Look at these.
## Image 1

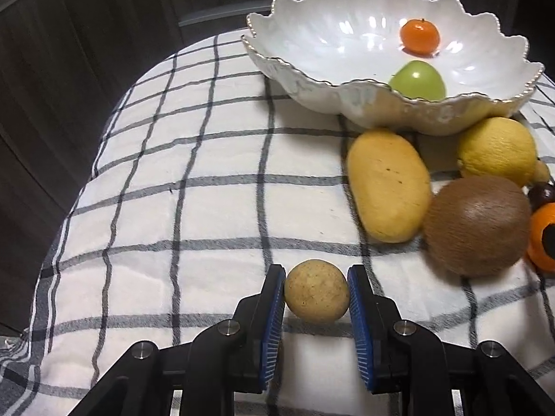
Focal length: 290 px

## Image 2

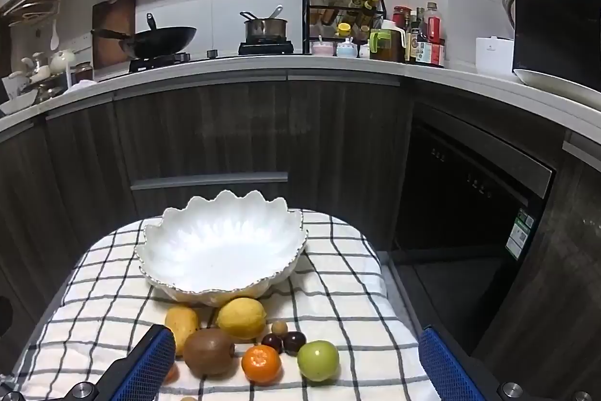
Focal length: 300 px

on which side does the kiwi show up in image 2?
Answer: left
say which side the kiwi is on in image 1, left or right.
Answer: right
